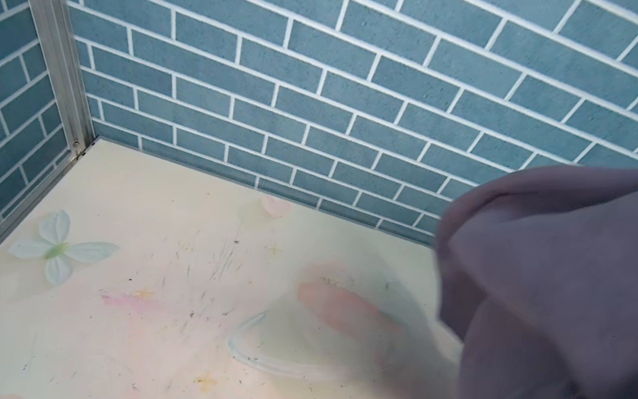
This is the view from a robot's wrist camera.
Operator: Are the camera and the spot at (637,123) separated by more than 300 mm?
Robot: yes
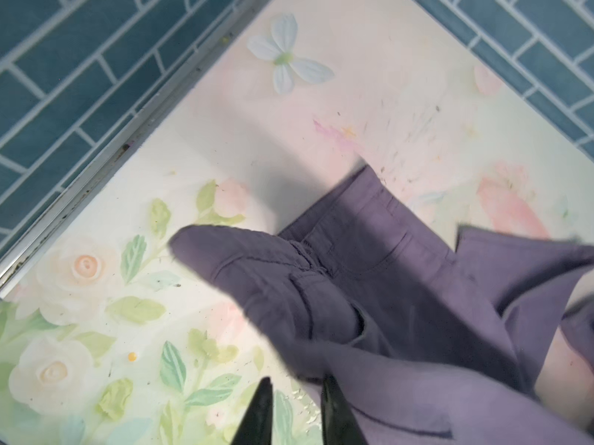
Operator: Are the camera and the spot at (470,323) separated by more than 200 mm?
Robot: yes
